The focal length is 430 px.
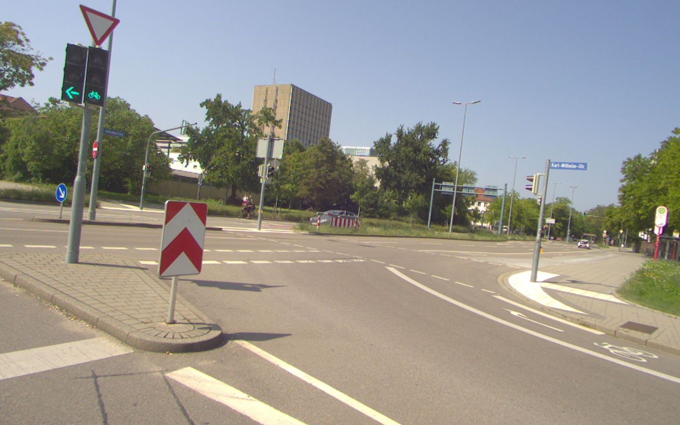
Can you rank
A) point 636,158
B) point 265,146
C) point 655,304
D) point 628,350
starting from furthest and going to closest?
point 636,158, point 265,146, point 655,304, point 628,350

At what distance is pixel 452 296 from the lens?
30.7 feet

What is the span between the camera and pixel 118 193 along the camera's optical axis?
4189cm

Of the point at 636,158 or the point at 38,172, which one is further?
the point at 636,158

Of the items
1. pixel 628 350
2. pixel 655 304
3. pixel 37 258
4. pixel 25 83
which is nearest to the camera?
pixel 37 258

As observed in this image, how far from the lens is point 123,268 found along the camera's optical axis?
22.1 feet

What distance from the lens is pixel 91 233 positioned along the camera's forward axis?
11726 millimetres

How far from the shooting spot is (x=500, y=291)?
1104 centimetres

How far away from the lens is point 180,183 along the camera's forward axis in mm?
53819

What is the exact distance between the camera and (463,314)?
7867 millimetres

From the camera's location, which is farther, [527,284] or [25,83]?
[25,83]

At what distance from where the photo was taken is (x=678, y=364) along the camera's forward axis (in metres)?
6.61

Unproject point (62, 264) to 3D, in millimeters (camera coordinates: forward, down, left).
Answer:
(6336, 742, 4108)

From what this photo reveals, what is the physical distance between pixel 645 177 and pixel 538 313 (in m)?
58.3

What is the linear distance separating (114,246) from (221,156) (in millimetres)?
36446

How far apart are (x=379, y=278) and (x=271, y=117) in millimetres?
41714

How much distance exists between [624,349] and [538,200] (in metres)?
6.36

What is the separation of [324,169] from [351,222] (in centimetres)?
3802

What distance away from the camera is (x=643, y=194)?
175ft

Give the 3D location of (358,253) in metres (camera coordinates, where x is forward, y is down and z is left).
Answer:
(14.64, 1.34, -0.60)

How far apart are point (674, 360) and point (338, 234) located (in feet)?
60.3

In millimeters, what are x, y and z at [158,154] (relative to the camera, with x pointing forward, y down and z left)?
(38566, -5003, 16275)

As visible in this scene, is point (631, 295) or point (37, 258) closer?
point (37, 258)
